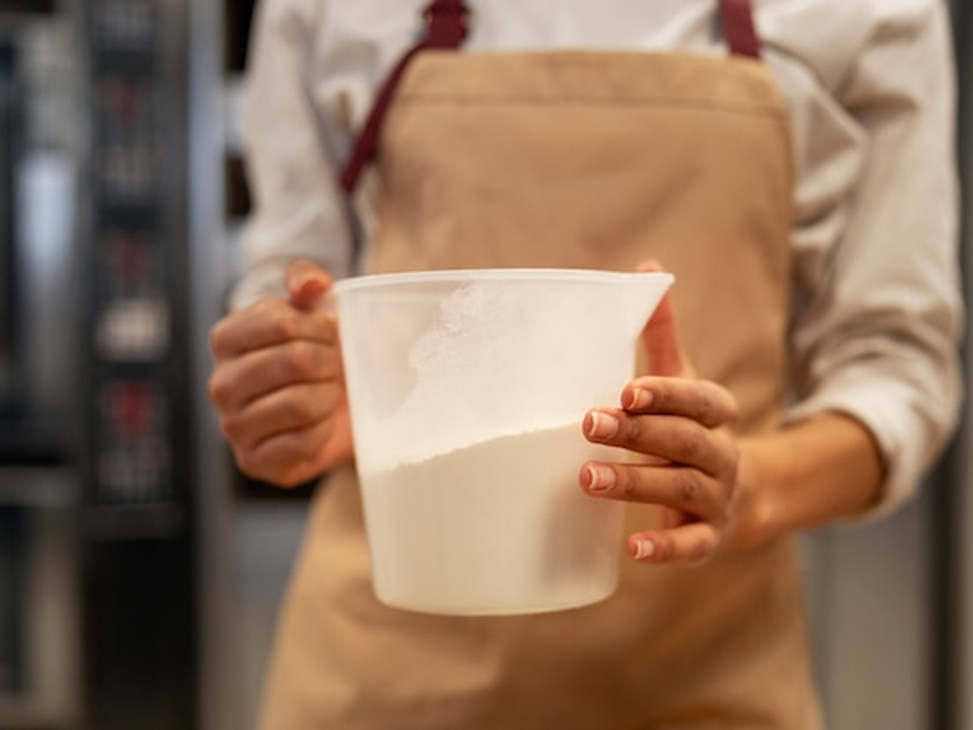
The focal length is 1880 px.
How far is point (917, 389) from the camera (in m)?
1.166
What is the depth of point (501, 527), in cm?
84.6
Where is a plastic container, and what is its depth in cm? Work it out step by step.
Position in the image: (489, 431)
Edge pixels: (475, 613), (499, 270)
Apparent size = sqrt((499 - 475)**2 + (613 - 270)**2) = 344 px
Physical size ~ 15.5 cm
Depth = focal length * physical size / apparent size = 1880 * 15.5 / 344 = 84.7 cm
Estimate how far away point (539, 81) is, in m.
1.106
